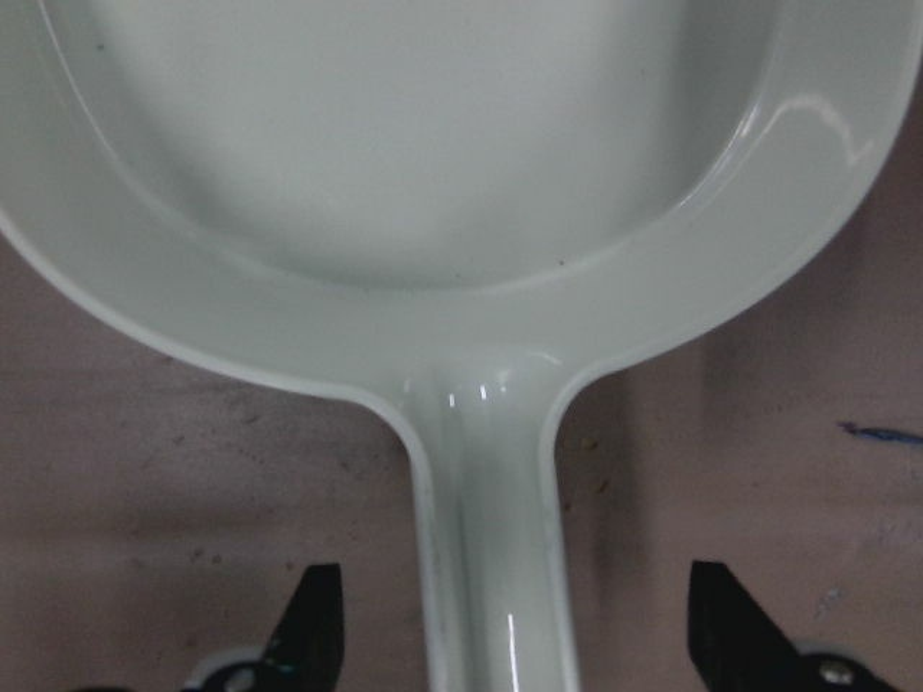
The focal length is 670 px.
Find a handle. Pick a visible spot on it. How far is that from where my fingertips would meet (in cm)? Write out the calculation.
Where the fingertips would meet: pixel (513, 587), depth ~ 16.0 cm
Handle: pixel (482, 446), depth ~ 13.7 cm
Forward = object depth - fingertip depth = 13.7 - 16.0 = -2.3 cm
Right of the fingertips ~ -0.8 cm
Down from the fingertips ~ -3.7 cm
Distance = sqrt(forward**2 + right**2 + down**2) = sqrt((-2.3)**2 + (-0.8)**2 + (-3.7)**2) = 4.4 cm
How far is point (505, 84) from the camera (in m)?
0.189
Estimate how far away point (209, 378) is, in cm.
19.9
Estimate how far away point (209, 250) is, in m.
0.190
